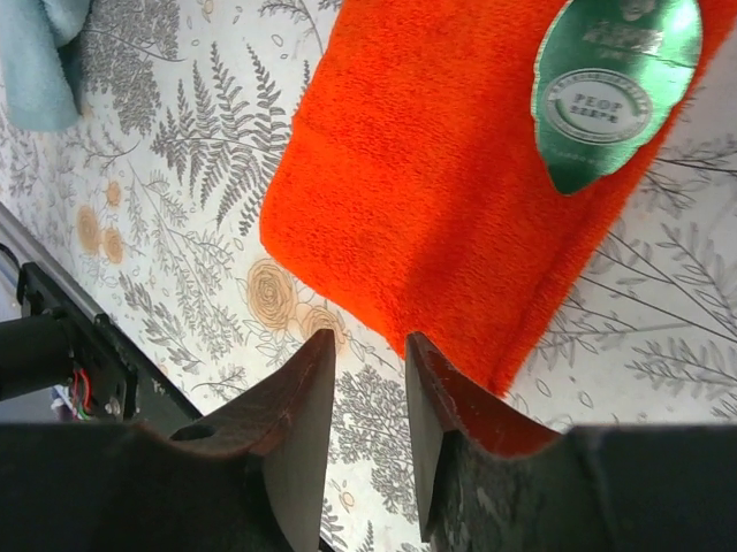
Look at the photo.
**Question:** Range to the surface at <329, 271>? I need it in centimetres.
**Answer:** 21.7

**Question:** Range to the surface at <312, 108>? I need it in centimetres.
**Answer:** 21.0

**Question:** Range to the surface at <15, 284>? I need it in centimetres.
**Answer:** 51.3

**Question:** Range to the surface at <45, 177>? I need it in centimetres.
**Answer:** 43.6

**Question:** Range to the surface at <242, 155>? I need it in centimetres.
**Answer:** 27.3

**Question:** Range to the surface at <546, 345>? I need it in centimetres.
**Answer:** 18.6

